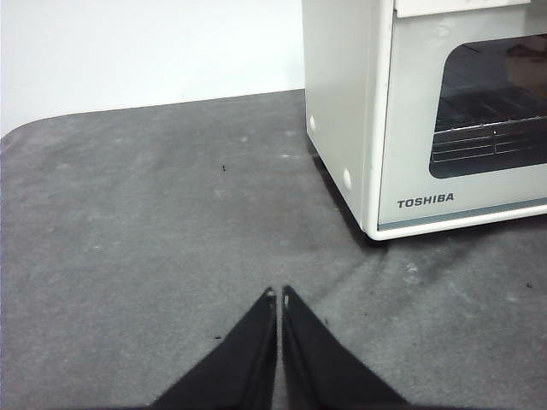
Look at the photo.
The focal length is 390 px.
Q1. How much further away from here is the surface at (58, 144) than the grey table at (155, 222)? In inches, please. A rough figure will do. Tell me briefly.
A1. The surface at (58, 144) is farther by 7 in.

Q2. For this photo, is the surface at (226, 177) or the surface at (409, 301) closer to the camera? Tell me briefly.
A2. It looks like the surface at (409, 301) is nearer.

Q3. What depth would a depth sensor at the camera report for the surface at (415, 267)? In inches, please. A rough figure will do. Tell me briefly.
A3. It's about 12 in away.

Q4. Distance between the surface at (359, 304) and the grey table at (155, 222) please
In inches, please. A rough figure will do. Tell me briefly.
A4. roughly 8 in

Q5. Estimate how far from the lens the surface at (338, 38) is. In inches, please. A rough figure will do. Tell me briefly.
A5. Maybe 11 in.

